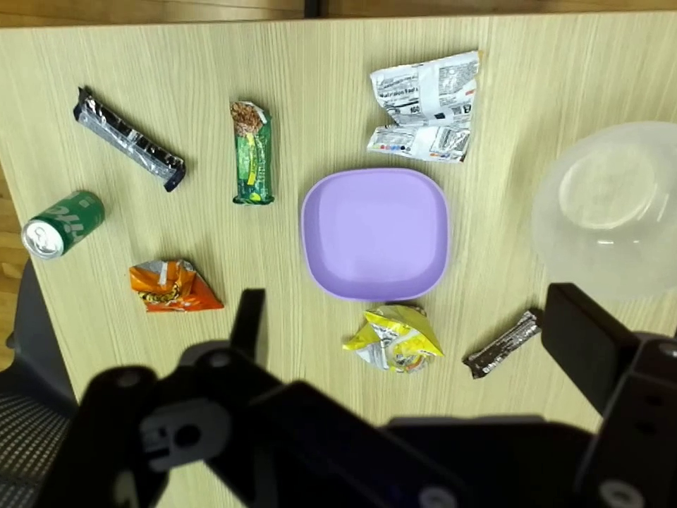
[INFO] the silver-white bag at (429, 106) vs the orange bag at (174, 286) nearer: the silver-white bag
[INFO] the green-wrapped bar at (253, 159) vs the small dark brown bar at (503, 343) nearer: the green-wrapped bar
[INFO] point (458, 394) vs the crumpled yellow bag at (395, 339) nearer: the crumpled yellow bag at (395, 339)
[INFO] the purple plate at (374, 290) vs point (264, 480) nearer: point (264, 480)
